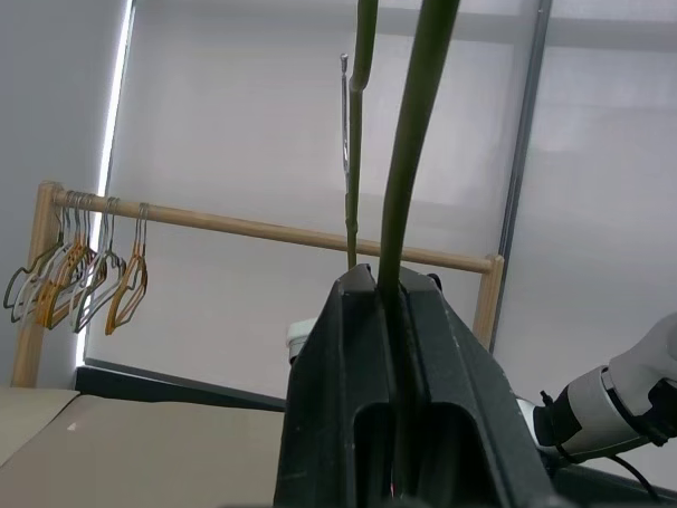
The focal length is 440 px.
How far away from the viewer does pixel [613, 61] sit? In cm, please.

95.6 centimetres

distance camera pixel [268, 235]
In cm, please.

78.7 centimetres

what depth is pixel [73, 193] at
In cm, please.

73.1 centimetres

Looking at this photo, what's the depth of pixel [554, 195]? In cm, please.

99.5 centimetres

I need to know if pixel [465, 146] is closer than 78 centimetres to the camera. Answer yes or no.

No

Camera-to-pixel [612, 108] range? In cm, please.

96.3 centimetres

Find the depth of pixel [656, 83]. In cm, please.

94.1 centimetres

How far is it from pixel [613, 61] over to pixel [73, 193]? In cm, please.

111.7 centimetres

